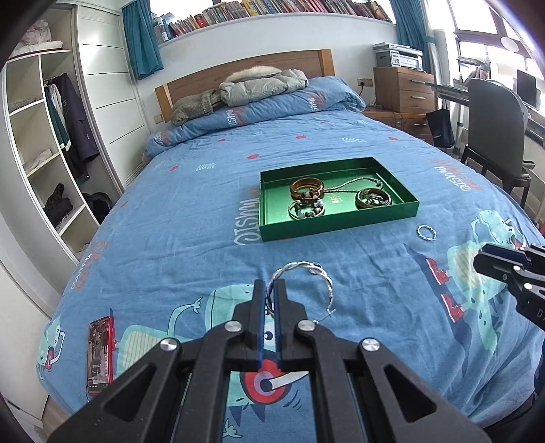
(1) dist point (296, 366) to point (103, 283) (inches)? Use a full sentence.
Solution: Between point (296, 366) and point (103, 283), the distance is 20.0 inches.
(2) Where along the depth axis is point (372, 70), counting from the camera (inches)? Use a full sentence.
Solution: The z-distance from the camera to point (372, 70) is 55.5 inches.
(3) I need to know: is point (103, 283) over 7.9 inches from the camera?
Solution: yes
